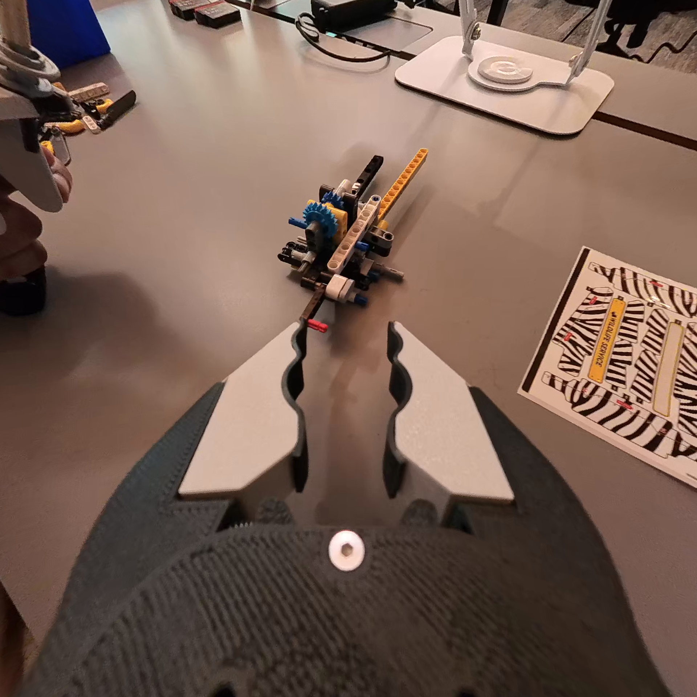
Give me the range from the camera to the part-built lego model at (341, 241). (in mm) approximately 179 mm
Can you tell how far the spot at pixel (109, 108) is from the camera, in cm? approximately 31.0 cm
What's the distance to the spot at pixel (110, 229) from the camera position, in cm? approximately 24.3 cm
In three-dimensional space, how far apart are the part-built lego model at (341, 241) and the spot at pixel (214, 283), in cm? approximately 10.4 cm
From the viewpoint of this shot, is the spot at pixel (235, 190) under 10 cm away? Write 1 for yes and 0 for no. 0
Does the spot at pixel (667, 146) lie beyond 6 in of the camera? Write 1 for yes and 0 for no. 1
